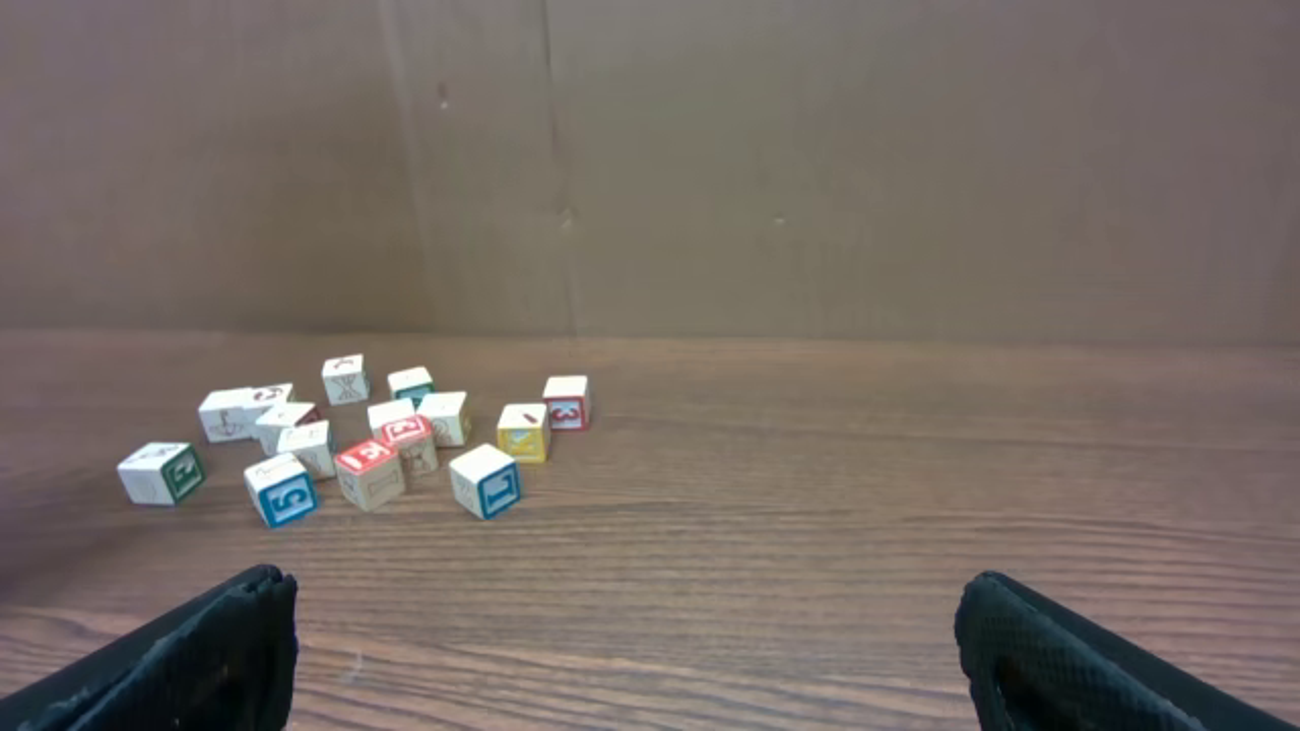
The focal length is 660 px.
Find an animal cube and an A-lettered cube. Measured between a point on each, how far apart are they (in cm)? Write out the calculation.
Animal cube: at (159, 474), depth ≈ 42.1 cm
A-lettered cube: at (281, 490), depth ≈ 40.2 cm
Offset in the image plane ≈ 9.0 cm
Depth offset = 42.1 - 40.2 = 1.9 cm
Straight-line distance = √(offset in the image plane² + depth offset²) = √(9.0² + 1.9²) = 9.2 cm
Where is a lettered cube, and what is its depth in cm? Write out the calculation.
Location: (525, 425)
Edge pixels: (524, 405), (524, 461)
Size in pixels = 461 - 405 = 56 px
Real size ≈ 3.9 cm
Depth = focal length · real size / size in pixels = 660 · 3.9 / 56 = 46.0 cm
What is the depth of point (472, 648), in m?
0.315
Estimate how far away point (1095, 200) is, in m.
0.527
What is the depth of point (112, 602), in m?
0.353
